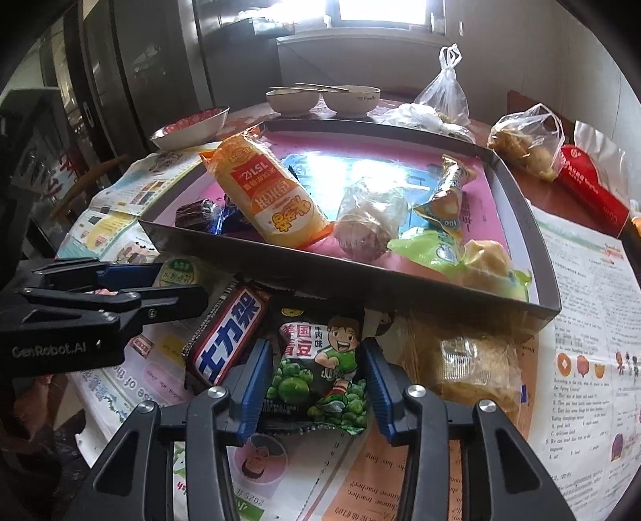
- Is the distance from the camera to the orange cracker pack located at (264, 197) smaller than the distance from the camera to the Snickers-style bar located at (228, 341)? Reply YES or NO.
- NO
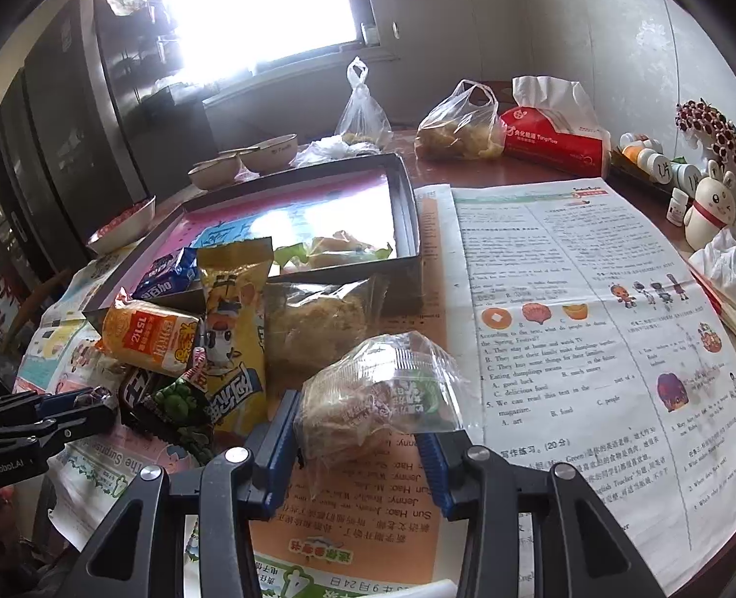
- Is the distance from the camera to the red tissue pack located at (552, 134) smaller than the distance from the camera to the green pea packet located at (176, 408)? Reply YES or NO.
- NO
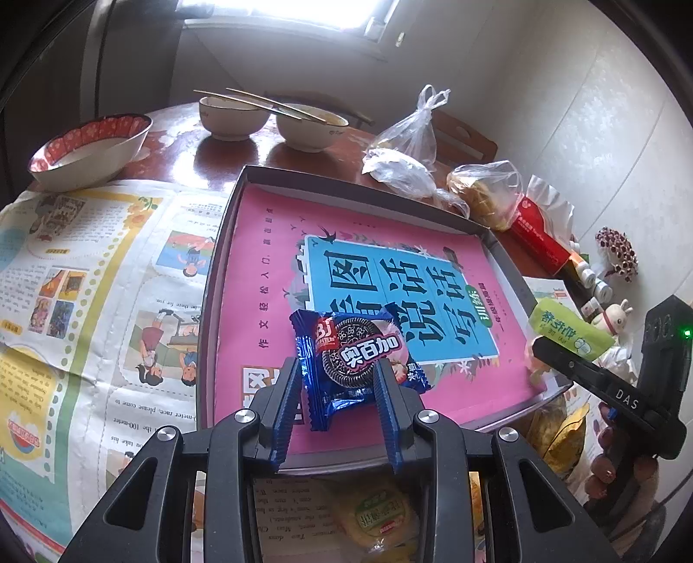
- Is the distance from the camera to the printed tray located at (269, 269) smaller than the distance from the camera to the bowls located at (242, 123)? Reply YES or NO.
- YES
